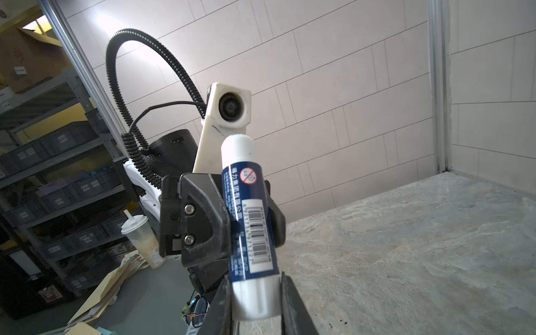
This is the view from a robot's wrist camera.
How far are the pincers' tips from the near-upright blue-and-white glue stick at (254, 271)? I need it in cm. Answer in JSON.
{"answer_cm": 1.5}
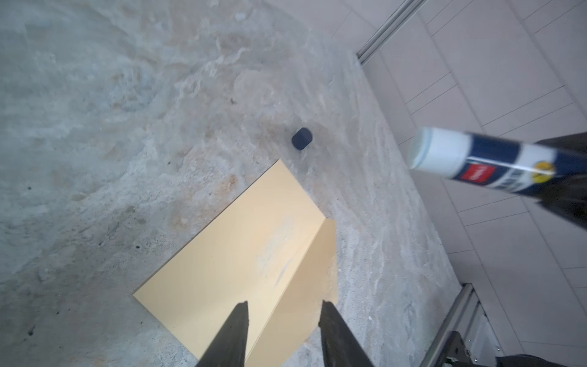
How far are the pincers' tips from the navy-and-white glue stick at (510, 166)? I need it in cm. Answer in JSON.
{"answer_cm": 12.9}
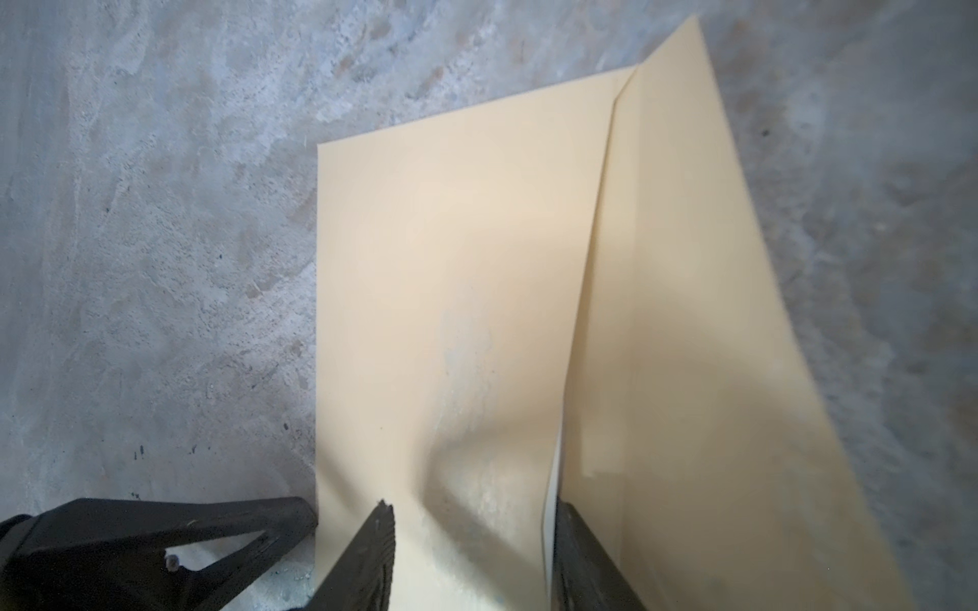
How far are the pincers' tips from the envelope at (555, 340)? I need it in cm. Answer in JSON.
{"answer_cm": 5.3}
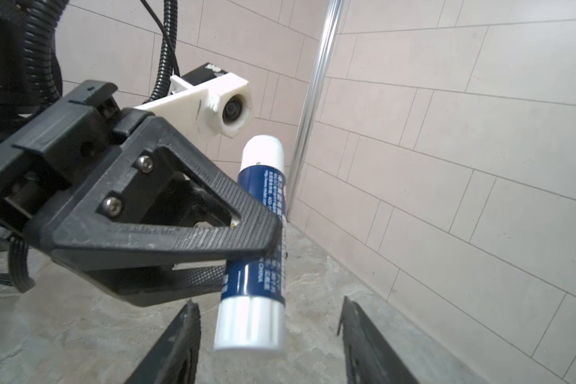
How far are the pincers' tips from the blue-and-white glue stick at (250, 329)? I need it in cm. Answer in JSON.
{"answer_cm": 0.8}
